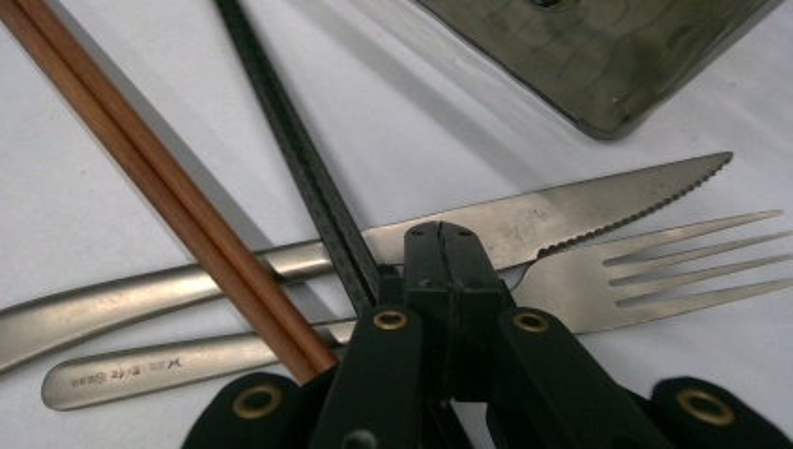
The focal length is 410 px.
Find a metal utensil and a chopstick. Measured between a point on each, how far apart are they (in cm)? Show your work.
Metal utensil: at (524, 223), depth ≈ 11.9 cm
Chopstick: at (135, 148), depth ≈ 11.3 cm
Offset in the image plane ≈ 11.3 cm
Depth offset = 11.9 − 11.3 = 0.6 cm
Total distance = √(offset in the image plane² + depth offset²) = √(11.3² + 0.6²) = 11.3 cm
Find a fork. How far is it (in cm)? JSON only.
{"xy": [582, 283], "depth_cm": 11.3}
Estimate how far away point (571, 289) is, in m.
0.113
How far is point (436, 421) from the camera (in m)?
0.084
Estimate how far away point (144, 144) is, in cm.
10.8
